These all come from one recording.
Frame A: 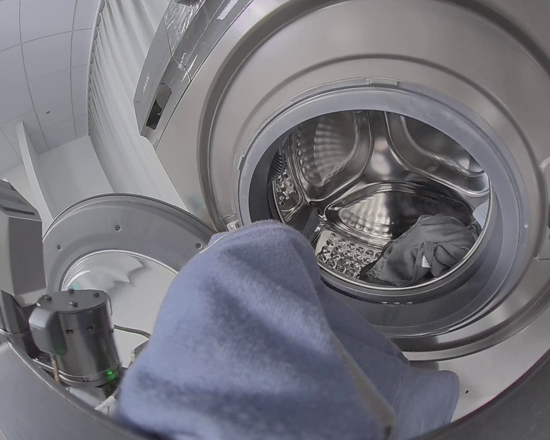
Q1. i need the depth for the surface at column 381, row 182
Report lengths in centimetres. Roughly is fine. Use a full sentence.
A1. Along the camera's viewing axis, the surface at column 381, row 182 is 42 centimeters out.

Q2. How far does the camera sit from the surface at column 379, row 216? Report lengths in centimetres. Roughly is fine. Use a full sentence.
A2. Relative to the camera, the surface at column 379, row 216 sits at a depth of 49 centimeters.

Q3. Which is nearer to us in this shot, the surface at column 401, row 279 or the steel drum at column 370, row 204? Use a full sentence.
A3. Out of the surface at column 401, row 279 and the steel drum at column 370, row 204, closest to the camera is the surface at column 401, row 279.

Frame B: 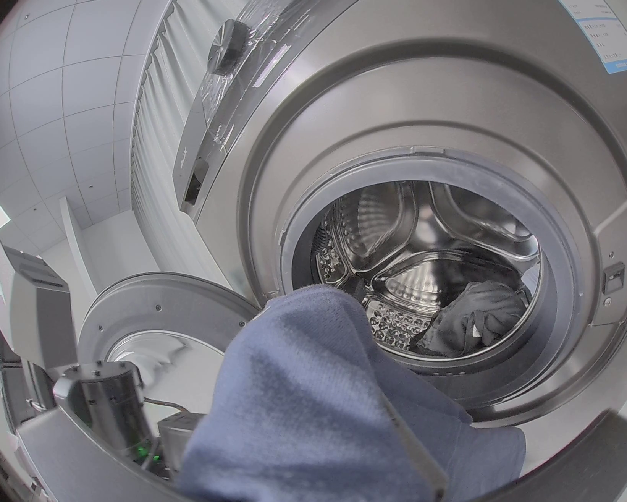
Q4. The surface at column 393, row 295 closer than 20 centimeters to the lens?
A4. no

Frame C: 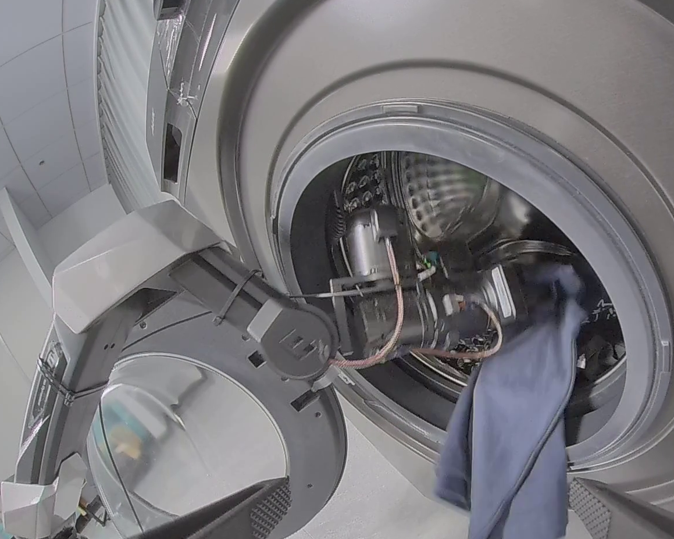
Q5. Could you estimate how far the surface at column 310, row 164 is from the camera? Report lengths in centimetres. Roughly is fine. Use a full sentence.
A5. In camera coordinates, the surface at column 310, row 164 has a depth of 19 centimeters.

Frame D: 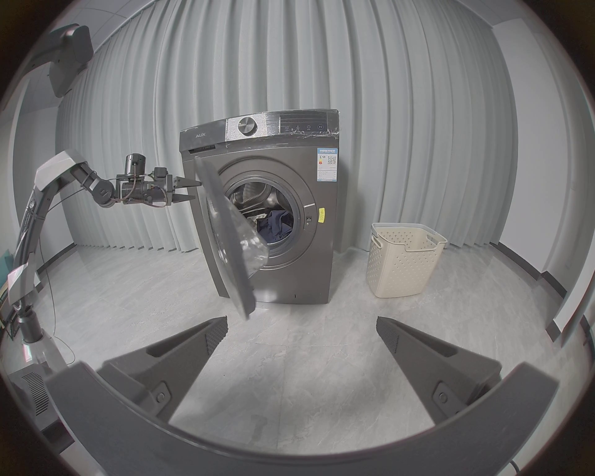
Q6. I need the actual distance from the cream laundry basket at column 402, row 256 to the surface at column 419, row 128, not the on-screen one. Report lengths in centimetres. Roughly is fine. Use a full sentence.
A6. distance from the cream laundry basket at column 402, row 256 to the surface at column 419, row 128 is roughly 92 centimeters

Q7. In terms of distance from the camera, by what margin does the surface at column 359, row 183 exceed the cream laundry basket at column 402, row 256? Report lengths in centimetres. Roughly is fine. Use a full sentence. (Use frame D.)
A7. Compared with the cream laundry basket at column 402, row 256, the surface at column 359, row 183 is farther from the lens by 39 centimeters.

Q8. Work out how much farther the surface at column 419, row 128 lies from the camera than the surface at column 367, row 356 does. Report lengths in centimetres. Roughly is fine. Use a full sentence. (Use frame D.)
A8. Measured from the camera, the surface at column 419, row 128 sits behind the surface at column 367, row 356 by 29 centimeters.

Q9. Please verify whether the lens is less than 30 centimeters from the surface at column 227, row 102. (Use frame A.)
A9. yes

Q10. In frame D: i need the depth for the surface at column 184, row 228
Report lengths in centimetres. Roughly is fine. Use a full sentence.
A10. The depth of the surface at column 184, row 228 is 121 centimeters.

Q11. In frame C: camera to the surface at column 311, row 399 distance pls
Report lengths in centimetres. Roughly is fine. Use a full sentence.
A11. The distance between the lens and the surface at column 311, row 399 is 36 centimeters.

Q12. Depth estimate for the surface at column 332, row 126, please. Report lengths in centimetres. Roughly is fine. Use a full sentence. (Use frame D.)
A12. In camera coordinates, the surface at column 332, row 126 has a depth of 43 centimeters.

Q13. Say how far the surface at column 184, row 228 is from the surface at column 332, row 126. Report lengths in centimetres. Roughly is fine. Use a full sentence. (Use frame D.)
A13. The Euclidean distance from the surface at column 184, row 228 to the surface at column 332, row 126 measures 136 centimeters.

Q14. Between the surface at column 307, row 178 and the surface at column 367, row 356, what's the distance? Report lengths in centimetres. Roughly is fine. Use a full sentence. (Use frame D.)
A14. The actual distance between the surface at column 307, row 178 and the surface at column 367, row 356 is close to 71 centimeters.

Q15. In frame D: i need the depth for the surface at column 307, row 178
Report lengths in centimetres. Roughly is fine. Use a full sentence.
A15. The surface at column 307, row 178 sits 52 centimeters from the camera.

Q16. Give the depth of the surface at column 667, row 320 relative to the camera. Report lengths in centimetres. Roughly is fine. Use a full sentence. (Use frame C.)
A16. Looking through the camera, the surface at column 667, row 320 is about 7 centimeters away.

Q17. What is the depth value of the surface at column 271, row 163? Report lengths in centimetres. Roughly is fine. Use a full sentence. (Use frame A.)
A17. The surface at column 271, row 163 is at a depth of 26 centimeters.

